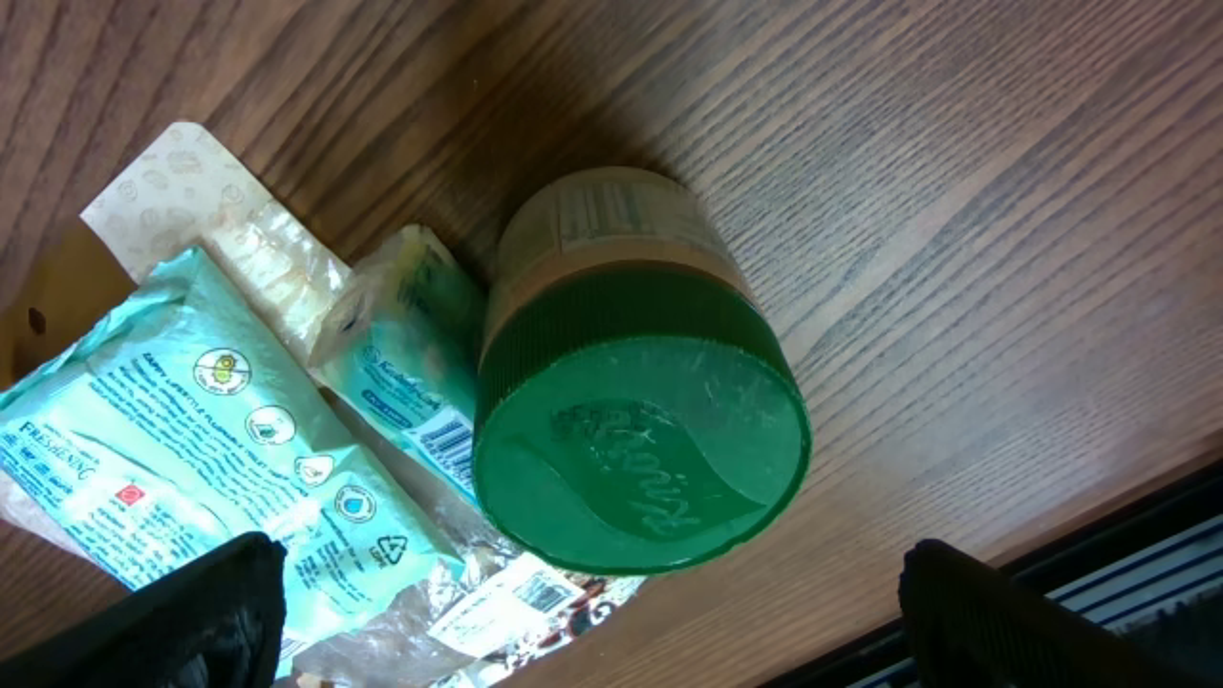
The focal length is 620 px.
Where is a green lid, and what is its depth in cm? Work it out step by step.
Location: (643, 430)
Opposite edges: (476, 419), (807, 419)
Size in the image = 807 - 476 = 331 px
Actual size ~ 6.0 cm
Distance = focal length * actual size / size in the image = 620 * 6.0 / 331 = 11.2 cm
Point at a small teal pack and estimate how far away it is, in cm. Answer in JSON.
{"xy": [180, 448], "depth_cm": 16.7}
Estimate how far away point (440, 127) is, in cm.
16.1
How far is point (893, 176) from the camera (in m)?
0.18
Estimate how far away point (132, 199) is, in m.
0.16
